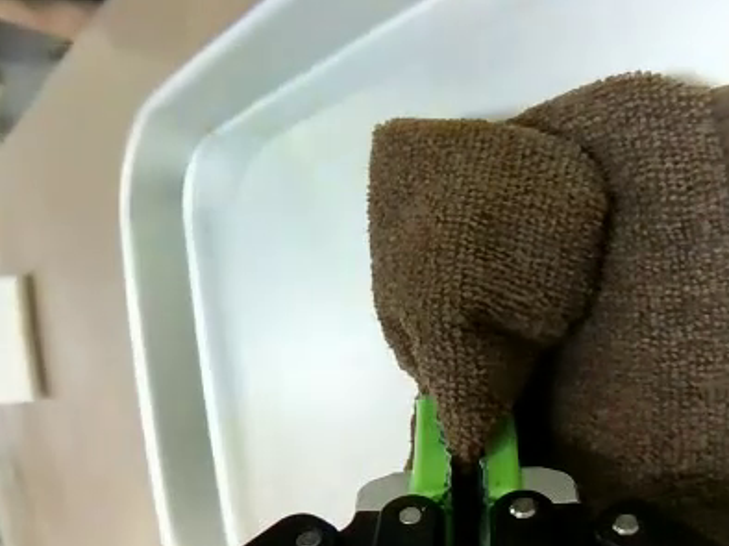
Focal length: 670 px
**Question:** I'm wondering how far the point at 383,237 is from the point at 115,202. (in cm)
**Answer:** 26.5 cm

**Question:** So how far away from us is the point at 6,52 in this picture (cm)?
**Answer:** 362.5 cm

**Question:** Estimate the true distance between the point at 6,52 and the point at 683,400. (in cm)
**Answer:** 440.4 cm

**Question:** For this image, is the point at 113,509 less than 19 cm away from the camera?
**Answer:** no

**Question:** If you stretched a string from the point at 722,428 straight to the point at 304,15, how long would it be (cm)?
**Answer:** 16.9 cm

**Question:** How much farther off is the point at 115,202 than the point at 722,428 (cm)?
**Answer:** 24.8 cm

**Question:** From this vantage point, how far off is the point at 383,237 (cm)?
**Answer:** 14.1 cm

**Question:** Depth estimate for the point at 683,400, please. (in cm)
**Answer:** 11.6 cm

